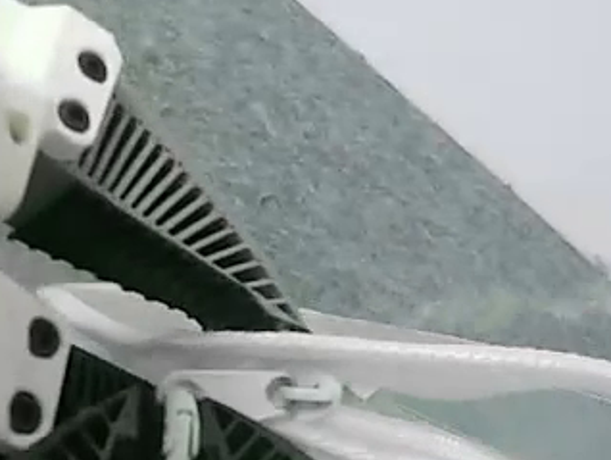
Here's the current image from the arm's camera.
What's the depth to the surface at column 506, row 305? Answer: 0.446 meters
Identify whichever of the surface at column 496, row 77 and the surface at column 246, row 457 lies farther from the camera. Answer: the surface at column 496, row 77
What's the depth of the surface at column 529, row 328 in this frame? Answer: 0.444 meters
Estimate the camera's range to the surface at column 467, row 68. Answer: 0.510 meters
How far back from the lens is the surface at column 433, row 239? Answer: 0.449 meters
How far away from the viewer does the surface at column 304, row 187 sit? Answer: 0.427 meters
